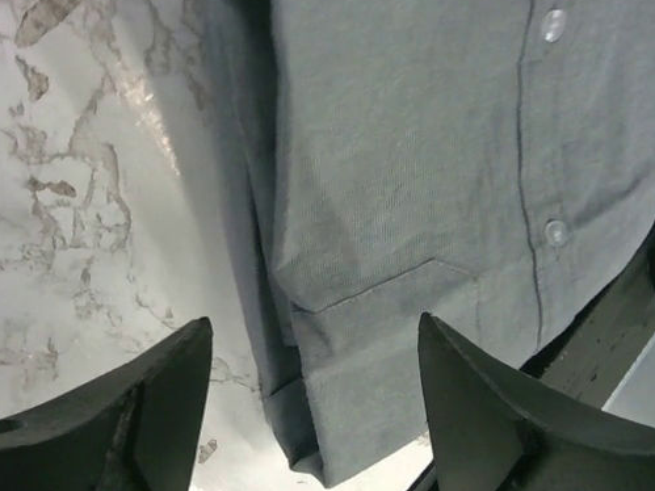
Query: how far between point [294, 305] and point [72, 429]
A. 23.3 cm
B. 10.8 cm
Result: B.
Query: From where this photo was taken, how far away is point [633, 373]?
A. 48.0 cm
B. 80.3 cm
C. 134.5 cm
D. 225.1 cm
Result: A.
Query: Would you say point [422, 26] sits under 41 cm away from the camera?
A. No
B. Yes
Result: B.
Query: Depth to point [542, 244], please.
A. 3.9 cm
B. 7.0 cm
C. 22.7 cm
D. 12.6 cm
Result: C.
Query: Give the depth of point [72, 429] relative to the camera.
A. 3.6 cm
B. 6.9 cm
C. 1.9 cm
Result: B.
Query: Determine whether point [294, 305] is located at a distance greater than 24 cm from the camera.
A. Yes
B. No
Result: B.
